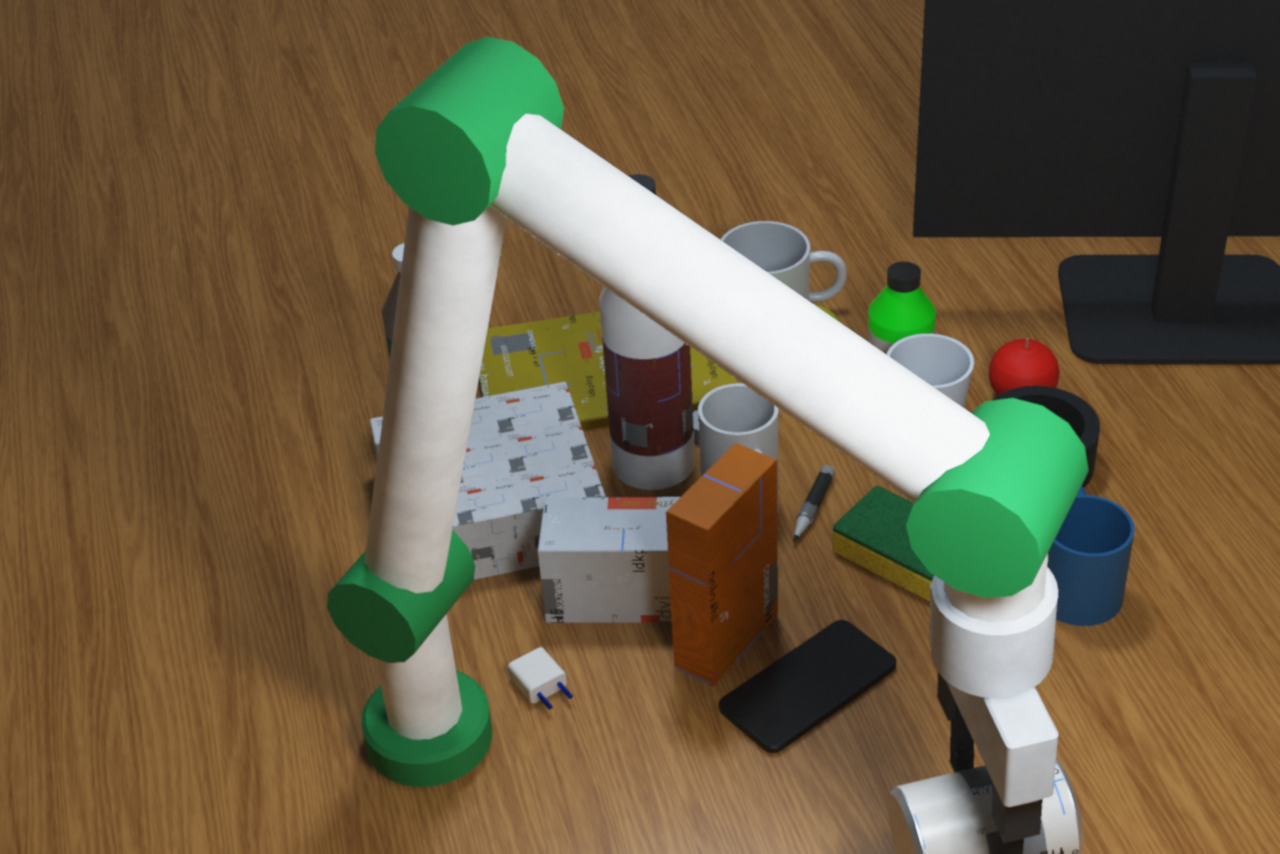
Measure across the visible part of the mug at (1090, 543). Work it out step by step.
Physical size ≈ 10.7 cm
Endpoints: (1077, 625), (1098, 496)
Apparent size = √((1098 − 1077)² + (625 − 496)²) = 131 px
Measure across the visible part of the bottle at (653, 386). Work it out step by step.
Physical size ≈ 7.5 cm
Endpoints: (606, 390), (691, 383)
Apparent size = √((691 − 606)² + (390 − 383)²) = 85 px
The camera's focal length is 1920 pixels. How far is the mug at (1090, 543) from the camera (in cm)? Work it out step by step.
Depth = focal length × physical size ÷ apparent size = 1920 × 10.7 ÷ 131 = 156.8 cm
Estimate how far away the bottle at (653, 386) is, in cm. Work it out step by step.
Depth = focal length × physical size ÷ apparent size = 1920 × 7.5 ÷ 85 = 169.4 cm
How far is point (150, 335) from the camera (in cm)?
193.8
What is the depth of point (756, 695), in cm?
152.1
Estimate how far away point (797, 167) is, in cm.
211.5
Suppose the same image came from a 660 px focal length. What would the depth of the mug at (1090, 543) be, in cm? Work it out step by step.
Depth = focal length × physical size ÷ apparent size = 660 × 10.7 ÷ 131 = 53.9 cm
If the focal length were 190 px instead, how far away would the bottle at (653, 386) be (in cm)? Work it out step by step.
Depth = focal length × physical size ÷ apparent size = 190 × 7.5 ÷ 85 = 16.8 cm
